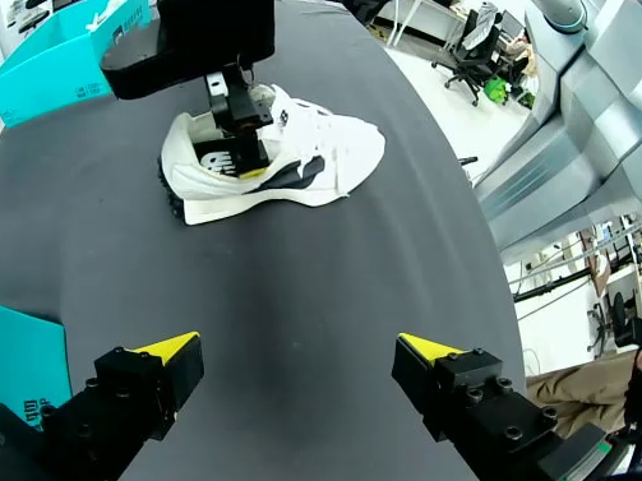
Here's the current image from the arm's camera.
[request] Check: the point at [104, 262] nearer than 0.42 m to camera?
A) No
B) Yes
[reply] B) Yes
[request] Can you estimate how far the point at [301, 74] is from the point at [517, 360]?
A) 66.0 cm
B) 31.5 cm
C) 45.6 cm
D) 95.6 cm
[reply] A) 66.0 cm
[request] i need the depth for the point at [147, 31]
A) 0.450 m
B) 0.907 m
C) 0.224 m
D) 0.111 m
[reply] D) 0.111 m
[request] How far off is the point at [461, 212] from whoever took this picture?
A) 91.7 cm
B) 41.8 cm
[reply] B) 41.8 cm
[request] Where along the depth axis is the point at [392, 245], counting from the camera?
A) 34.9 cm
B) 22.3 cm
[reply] A) 34.9 cm
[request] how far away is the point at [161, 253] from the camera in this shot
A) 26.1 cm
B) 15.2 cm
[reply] A) 26.1 cm
